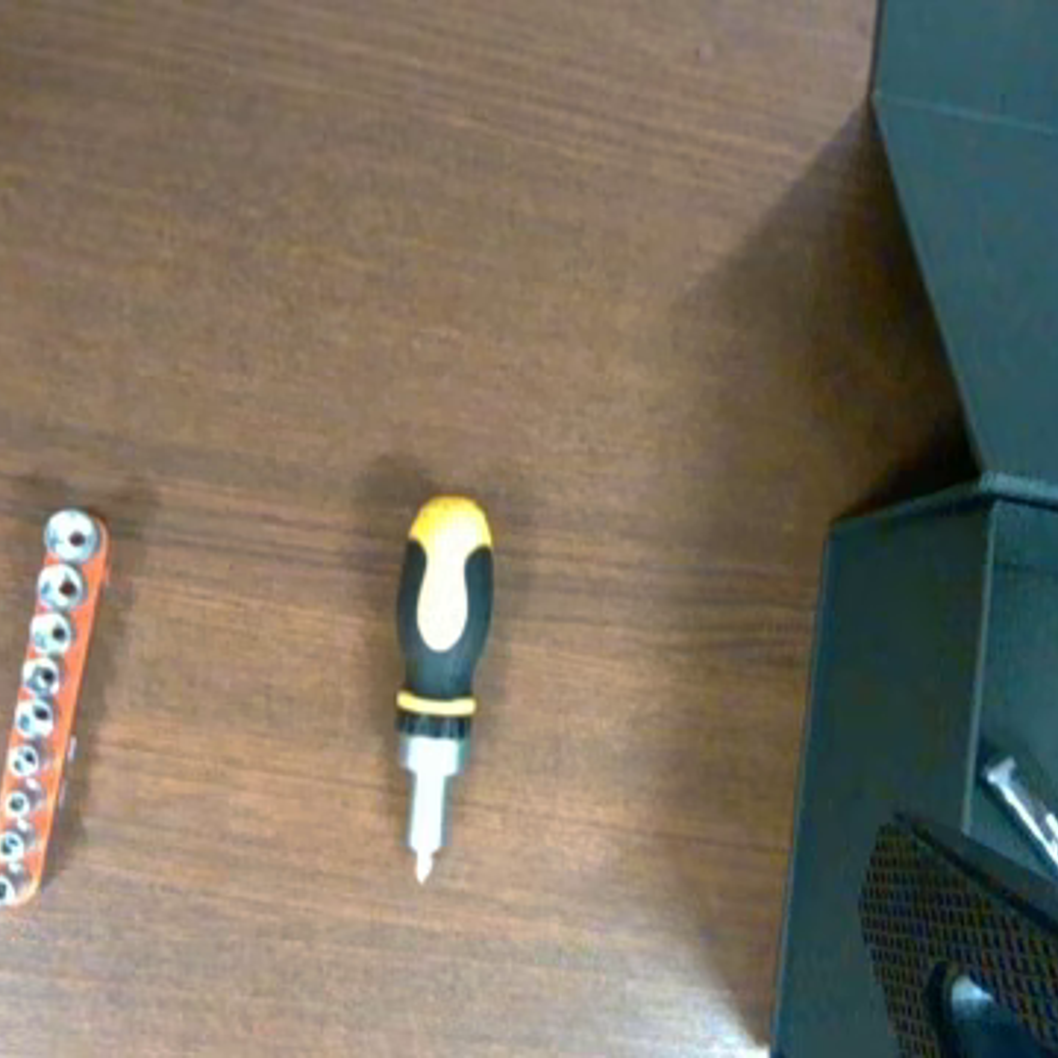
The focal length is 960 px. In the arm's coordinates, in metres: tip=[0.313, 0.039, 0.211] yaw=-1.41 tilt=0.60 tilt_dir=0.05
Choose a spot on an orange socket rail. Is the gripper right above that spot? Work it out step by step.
Orange socket rail: at (74, 574)
Going straight down, the gripper lands at: (362, 729)
Gap right in the picture ≈ -0.090 m
Gap up in the picture ≈ 0.047 m
Picture right, in the arm's axes = (cos(yaw), sin(yaw)) = (cos(-1.41), sin(-1.41)) = (0.160, -0.987)
Picture up, in the arm's axes = (-sin(yaw), cos(yaw)) = (0.987, 0.160)
Move = gap right * picture right + gap up * picture up = -0.090 * (0.160, -0.987) + 0.047 * (0.987, 0.160) = (0.032, 0.096) m
New position = tip + move = (0.313, 0.039) + (0.032, 0.096) = (0.345, 0.135) m
Distance to move = sqrt(0.032^2 + 0.096^2) = 0.101 m
Lined up (within 0.02 m)? 0.101 >= 0.02, so no
